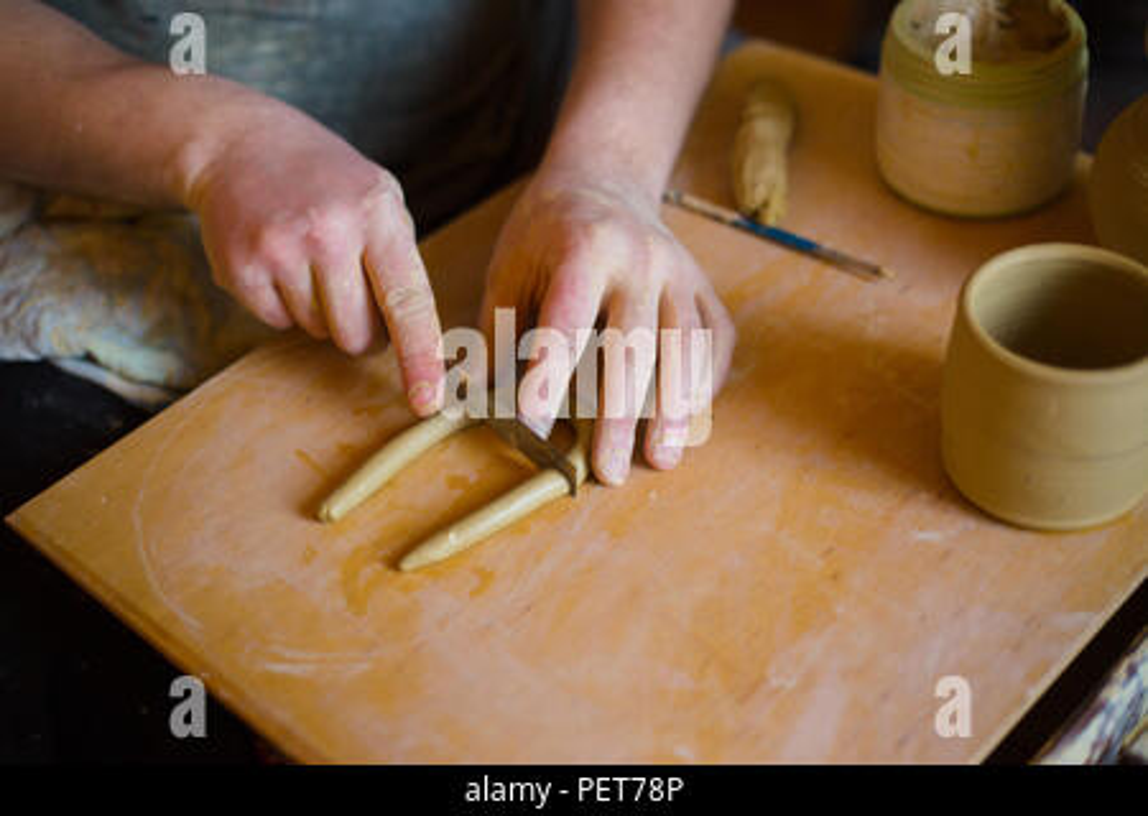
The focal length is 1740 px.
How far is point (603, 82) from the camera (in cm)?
99.7
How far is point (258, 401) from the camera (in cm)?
89.2
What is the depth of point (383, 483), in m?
0.846
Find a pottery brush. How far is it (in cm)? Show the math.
Pixel: (779, 235)
Opposite edges: (667, 195), (891, 276)
Size in pixels = sqrt((891 - 667)^2 + (276 - 195)^2) = 238 px
Physical size ≈ 13.0 cm
Distance from the camera = focal length * physical size / size in pixels = 1740 * 13.0 / 238 = 95.0 cm
